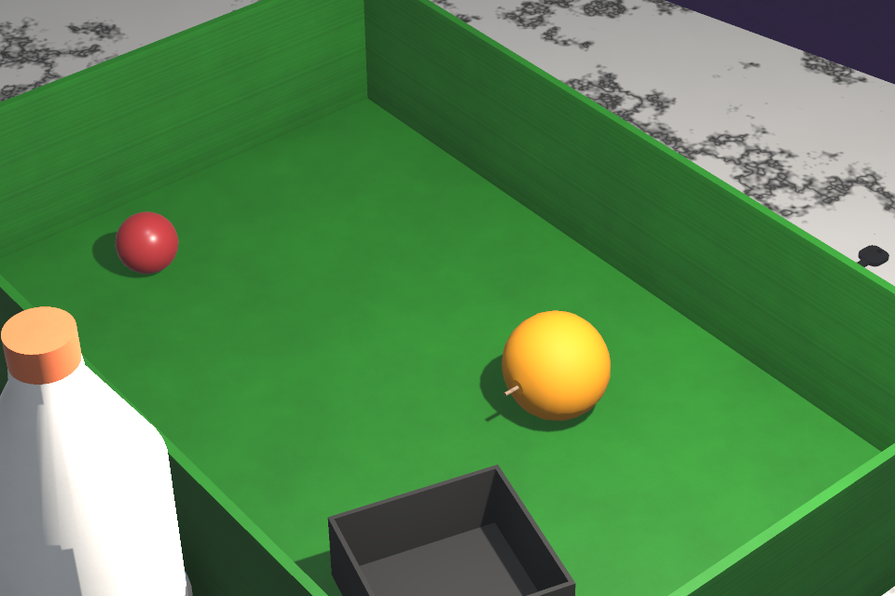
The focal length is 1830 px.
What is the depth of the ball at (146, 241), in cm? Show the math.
Physical size ~ 4.2 cm
Opposite edges: (146, 211), (146, 273)
Size in pixels = 273 - 211 = 62 px
Depth = focal length * physical size / size in pixels = 1830 * 4.2 / 62 = 124.0 cm
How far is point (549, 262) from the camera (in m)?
1.269
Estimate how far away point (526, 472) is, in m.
1.108
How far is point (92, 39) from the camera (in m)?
1.511
